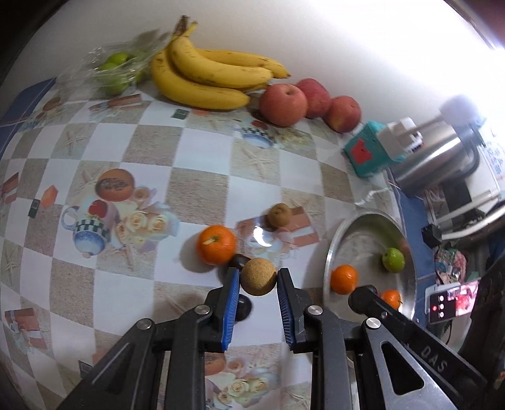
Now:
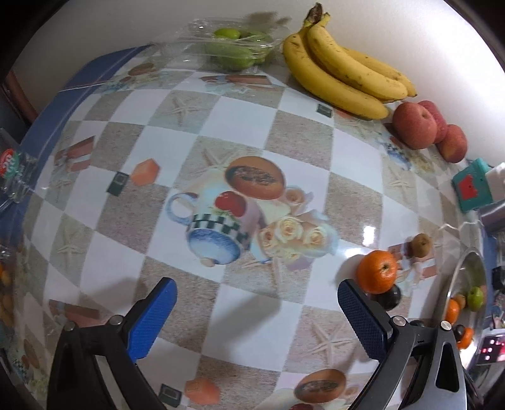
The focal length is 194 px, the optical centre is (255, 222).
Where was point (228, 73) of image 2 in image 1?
[110, 99]
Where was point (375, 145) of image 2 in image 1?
[228, 132]
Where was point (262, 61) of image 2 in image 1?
[136, 81]
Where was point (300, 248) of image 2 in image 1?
[146, 234]
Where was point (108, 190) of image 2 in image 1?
[28, 214]
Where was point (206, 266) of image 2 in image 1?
[86, 258]
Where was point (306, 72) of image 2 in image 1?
[166, 83]
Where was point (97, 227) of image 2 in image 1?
[24, 244]
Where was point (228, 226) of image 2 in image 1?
[96, 226]
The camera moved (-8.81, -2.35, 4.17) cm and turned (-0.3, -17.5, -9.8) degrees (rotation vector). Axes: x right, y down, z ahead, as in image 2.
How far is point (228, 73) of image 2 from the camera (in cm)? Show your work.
Match in image 1: (110, 99)
Lens distortion: too large to triangulate
Estimated depth ≈ 20.5 cm
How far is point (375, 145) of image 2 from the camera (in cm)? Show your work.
Match in image 1: (228, 132)
Lens distortion: too large to triangulate
Estimated depth ≈ 19.0 cm
